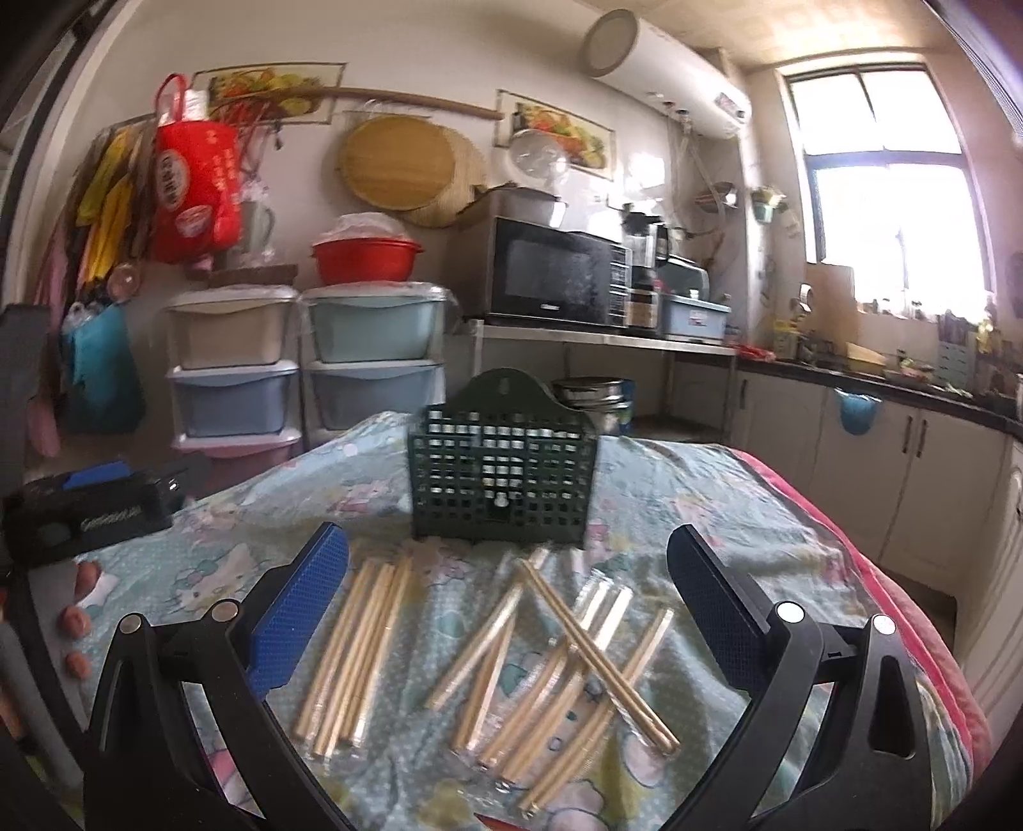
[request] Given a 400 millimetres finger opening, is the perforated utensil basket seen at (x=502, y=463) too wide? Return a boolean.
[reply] False
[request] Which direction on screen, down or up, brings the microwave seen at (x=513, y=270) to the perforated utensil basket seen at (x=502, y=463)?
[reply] Down.
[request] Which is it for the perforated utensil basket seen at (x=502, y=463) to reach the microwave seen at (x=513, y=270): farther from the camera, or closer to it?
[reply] Farther.
